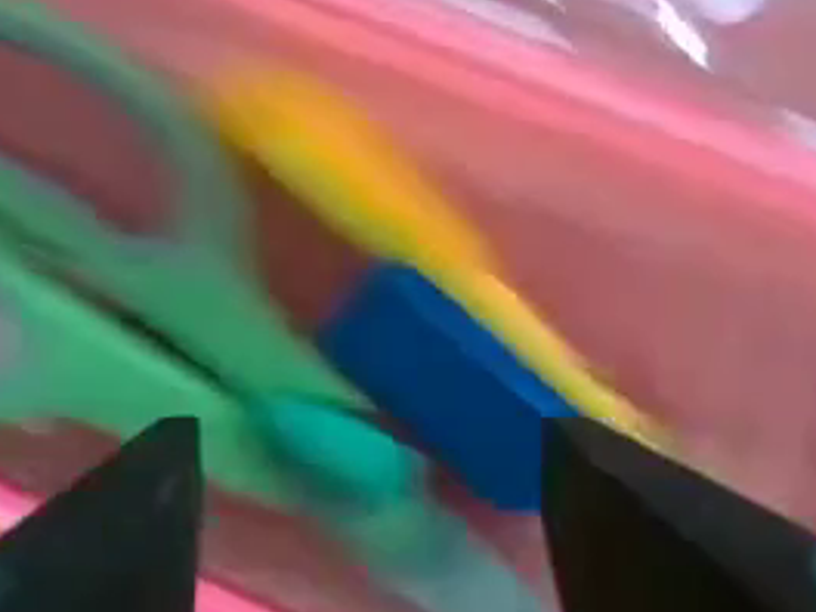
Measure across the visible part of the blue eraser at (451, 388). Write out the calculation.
Physical span ≈ 2.1 cm
Edges: (408, 438), (496, 338)
Apparent span = √((496 − 408)² + (438 − 338)²) = 133 px
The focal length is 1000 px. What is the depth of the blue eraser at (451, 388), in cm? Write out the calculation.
Distance = focal length × physical span / apparent span = 1000 × 2.1 / 133 = 15.8 cm
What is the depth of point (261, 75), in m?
0.17
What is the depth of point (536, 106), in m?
0.17
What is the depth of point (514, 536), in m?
0.17
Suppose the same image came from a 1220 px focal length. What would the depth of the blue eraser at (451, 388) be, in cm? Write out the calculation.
Distance = focal length × physical span / apparent span = 1220 × 2.1 / 133 = 19.3 cm
